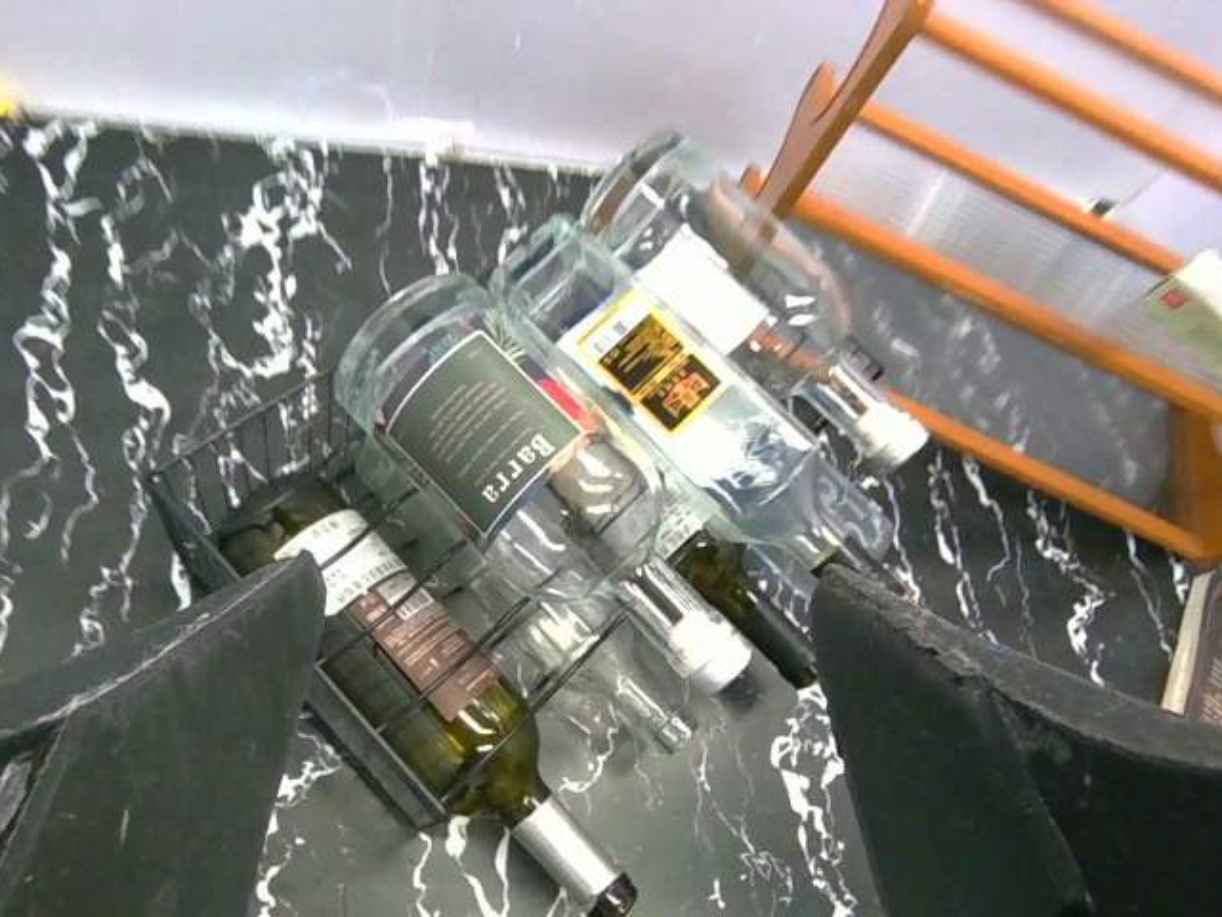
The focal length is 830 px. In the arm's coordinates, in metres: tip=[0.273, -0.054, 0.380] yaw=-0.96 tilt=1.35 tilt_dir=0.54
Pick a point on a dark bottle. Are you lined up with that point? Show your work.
Dark bottle: pixel (390, 640)
Where the gripper would land if lowered vertically: (389, 762)
Error right in the picture ~ -0.006 m
Error up in the picture ~ 0.057 m
Picture right, in the arm's axes = (cos(yaw), sin(yaw)) = (cos(-0.96), sin(-0.96)) = (0.574, -0.819)
Picture up, in the arm's axes = (-sin(yaw), cos(yaw)) = (0.819, 0.574)
Move = error right * picture right + error up * picture up = -0.006 * (0.574, -0.819) + 0.057 * (0.819, 0.574) = (0.043, 0.038) m
New position = tip + move = (0.273, -0.054) + (0.043, 0.038) = (0.316, -0.016) m
Distance to move = sqrt(0.043**2 + 0.038**2) = 0.057 m
Lined up (within 0.02 m)? 0.057 >= 0.02, so no
